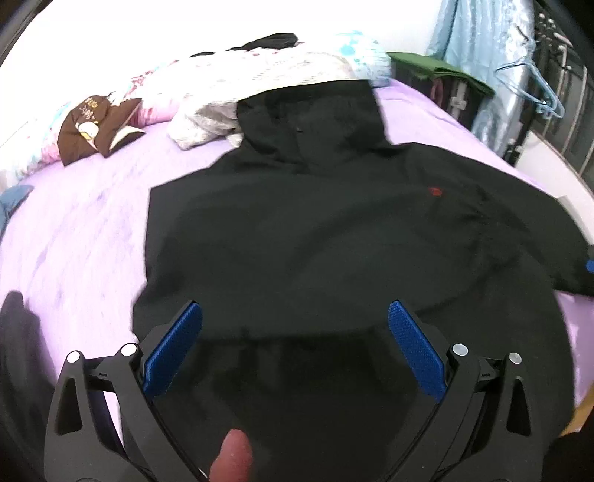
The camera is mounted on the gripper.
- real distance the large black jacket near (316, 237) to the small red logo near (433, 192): 19.0 cm.
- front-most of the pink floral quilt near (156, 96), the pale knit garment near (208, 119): The pale knit garment.
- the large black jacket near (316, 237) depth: 24.7 cm.
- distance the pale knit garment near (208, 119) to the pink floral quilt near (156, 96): 37.4 cm.
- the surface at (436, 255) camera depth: 23.5 cm.
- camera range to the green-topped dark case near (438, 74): 51.4 cm.
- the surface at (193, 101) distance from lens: 45.2 cm.
